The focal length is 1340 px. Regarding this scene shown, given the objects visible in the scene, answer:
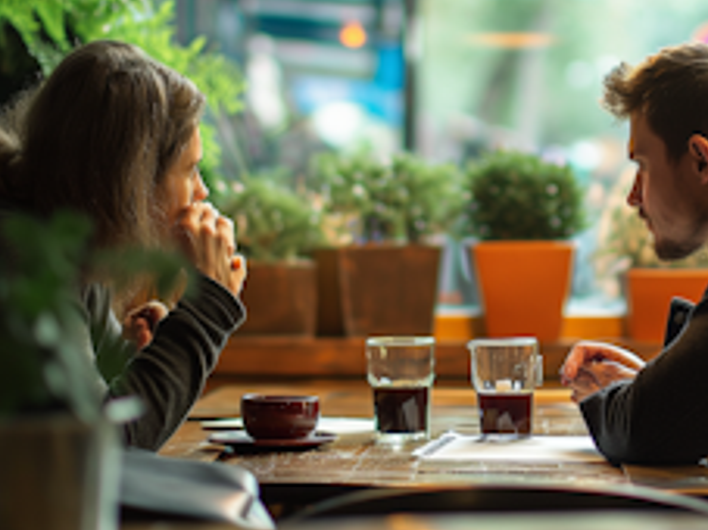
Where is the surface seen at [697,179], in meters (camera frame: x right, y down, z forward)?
(0.58, -0.14, 2.21)

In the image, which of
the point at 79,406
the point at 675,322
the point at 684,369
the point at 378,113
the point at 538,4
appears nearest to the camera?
the point at 79,406

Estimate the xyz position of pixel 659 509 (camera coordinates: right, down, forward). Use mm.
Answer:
(240, 192, 1049)

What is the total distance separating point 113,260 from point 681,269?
112 inches

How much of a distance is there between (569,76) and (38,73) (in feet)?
25.5

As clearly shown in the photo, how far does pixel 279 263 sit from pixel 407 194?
37cm

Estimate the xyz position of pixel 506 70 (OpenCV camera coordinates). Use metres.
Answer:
(1.20, -1.53, 10.44)

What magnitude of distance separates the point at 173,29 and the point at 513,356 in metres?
1.67

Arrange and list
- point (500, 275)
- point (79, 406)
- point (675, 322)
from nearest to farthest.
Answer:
1. point (79, 406)
2. point (675, 322)
3. point (500, 275)

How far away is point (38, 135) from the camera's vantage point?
208cm

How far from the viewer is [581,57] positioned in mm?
10487

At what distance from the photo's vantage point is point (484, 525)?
85 centimetres

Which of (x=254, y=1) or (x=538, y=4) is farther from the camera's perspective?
(x=538, y=4)

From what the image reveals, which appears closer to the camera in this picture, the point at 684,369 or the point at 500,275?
the point at 684,369

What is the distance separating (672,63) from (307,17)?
4.51 metres

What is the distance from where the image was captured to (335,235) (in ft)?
11.7

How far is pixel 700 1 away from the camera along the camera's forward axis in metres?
8.86

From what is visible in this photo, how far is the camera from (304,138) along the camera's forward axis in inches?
261

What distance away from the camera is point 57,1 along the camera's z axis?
3.07 metres

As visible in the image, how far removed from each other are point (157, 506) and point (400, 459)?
1005 millimetres

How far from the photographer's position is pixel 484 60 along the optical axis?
10407 mm

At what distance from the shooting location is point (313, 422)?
210 cm

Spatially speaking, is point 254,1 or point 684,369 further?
point 254,1
